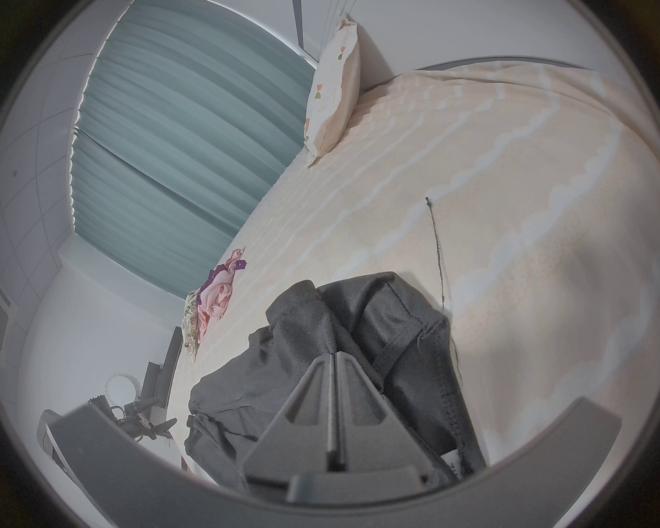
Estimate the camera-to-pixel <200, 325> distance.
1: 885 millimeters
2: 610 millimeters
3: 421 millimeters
2
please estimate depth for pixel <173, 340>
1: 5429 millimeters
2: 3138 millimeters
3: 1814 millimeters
3
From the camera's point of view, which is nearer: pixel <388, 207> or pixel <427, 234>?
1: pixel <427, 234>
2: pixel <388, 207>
1
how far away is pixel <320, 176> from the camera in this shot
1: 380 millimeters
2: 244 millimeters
1
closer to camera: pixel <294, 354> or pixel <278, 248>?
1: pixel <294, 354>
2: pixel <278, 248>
1
